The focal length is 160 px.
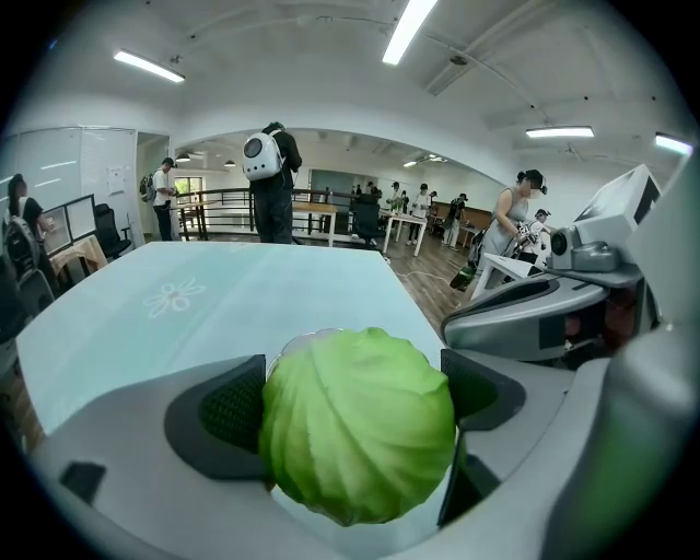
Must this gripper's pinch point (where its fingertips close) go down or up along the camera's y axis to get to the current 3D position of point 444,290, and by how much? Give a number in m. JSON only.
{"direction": "down", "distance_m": 0.119}

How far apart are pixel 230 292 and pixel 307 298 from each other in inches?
7.08

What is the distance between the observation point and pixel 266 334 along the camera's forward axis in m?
0.246

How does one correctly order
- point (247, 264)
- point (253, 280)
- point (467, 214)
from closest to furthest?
1. point (253, 280)
2. point (247, 264)
3. point (467, 214)

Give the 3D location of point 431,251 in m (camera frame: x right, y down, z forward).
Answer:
(1.946, -0.657, 3.770)

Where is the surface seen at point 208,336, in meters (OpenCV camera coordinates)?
(-0.235, 0.096, 0.213)

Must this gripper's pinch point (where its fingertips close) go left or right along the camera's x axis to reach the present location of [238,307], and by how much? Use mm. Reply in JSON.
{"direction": "left", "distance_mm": 230}

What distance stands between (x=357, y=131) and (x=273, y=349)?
3.519m

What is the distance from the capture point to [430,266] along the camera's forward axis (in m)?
2.838

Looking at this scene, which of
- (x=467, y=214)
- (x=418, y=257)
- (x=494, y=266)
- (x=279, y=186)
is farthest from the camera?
(x=467, y=214)

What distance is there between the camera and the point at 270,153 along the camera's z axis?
106.0 centimetres

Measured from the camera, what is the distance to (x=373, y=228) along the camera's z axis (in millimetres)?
2937

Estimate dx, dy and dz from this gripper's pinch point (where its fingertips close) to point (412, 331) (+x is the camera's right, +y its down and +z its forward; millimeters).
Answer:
(106, 47, 178)

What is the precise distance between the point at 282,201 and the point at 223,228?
9.619ft

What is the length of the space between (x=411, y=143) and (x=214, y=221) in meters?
4.587

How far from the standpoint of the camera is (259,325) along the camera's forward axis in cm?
26.0

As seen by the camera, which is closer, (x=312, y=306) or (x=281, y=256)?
(x=312, y=306)

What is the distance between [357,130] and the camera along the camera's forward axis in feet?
7.858

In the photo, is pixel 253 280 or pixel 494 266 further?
pixel 494 266

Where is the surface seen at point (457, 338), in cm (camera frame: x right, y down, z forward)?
(6.8, 3.9, 9.1)

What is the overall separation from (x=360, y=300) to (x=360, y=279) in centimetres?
9.7

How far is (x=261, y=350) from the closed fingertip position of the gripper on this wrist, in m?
0.186

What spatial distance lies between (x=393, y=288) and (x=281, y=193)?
4.699 feet

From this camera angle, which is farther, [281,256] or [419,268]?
[419,268]

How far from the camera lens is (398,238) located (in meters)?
4.305

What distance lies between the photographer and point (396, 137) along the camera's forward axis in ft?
8.207

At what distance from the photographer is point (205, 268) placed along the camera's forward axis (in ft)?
1.276
